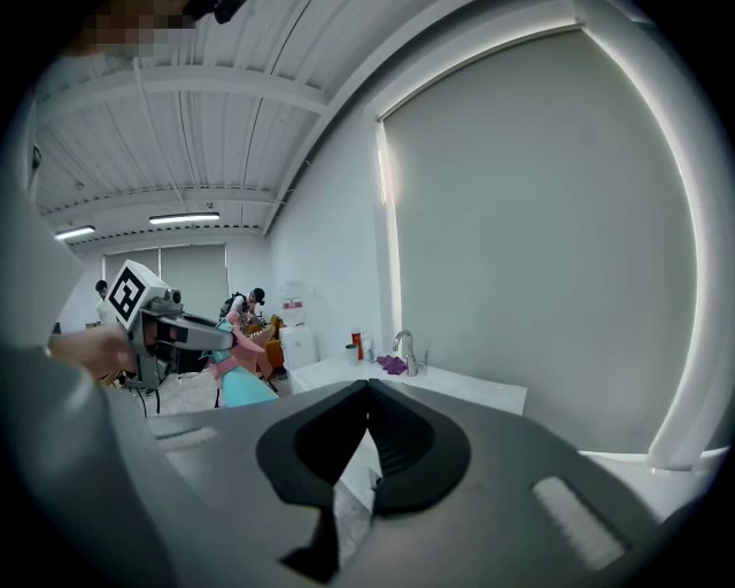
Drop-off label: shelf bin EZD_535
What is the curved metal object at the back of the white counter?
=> It is a faucet.
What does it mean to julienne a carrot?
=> Cut it into thin matchstick strips
So how far away from us is point <234, 337> in this picture?
=> 20 centimeters
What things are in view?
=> In view are black gripper jaws, another gripper device, a white counter with a faucet, some bottles, a purple cloth-like item, a large window blind, ceiling lights and people in the background.
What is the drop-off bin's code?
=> EZD_535
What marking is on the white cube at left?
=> A black and white square fiducial marker
How far away from the viewer does the bottle near <241, 388> sit?
=> 19 centimeters
